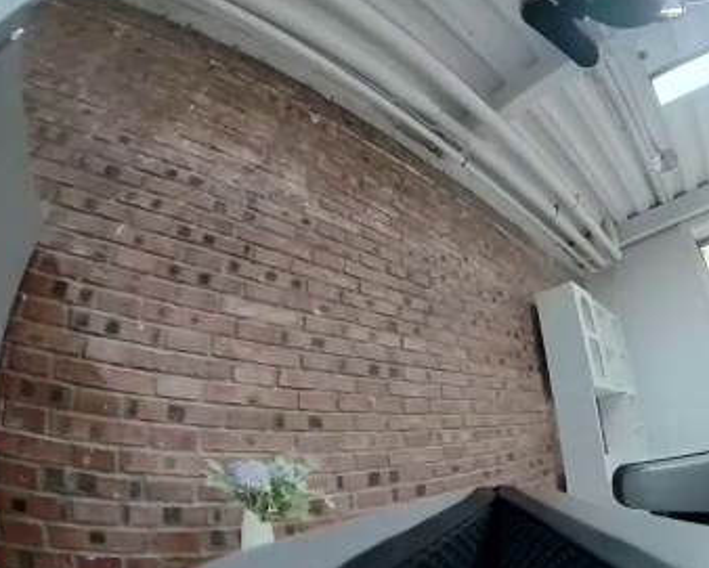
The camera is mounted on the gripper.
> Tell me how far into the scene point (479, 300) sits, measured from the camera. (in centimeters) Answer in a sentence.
Point (479, 300) appears at a camera distance of 148.2 centimeters.
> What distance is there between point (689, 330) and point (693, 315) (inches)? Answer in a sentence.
The actual distance between point (689, 330) and point (693, 315) is close to 5.1 inches.
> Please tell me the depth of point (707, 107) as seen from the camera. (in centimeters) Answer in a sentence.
From where the picture was taken, point (707, 107) is about 114.7 centimeters away.
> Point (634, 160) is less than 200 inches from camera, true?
Yes
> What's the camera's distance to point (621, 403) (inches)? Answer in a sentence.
Point (621, 403) appears at a camera distance of 57.9 inches.
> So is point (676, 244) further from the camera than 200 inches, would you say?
No
